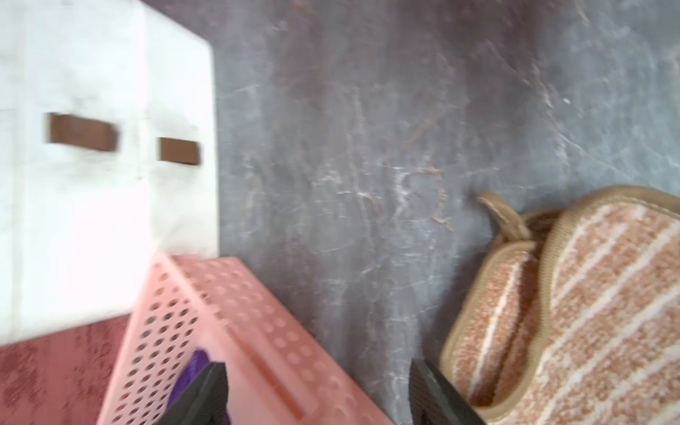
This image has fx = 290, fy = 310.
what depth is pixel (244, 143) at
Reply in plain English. Looks like 284 millimetres.
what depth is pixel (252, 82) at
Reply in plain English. Looks like 279 millimetres.
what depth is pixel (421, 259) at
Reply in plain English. Looks like 201 millimetres.
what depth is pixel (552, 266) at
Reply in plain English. Looks like 161 millimetres.
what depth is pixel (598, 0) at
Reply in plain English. Looks like 161 millimetres.
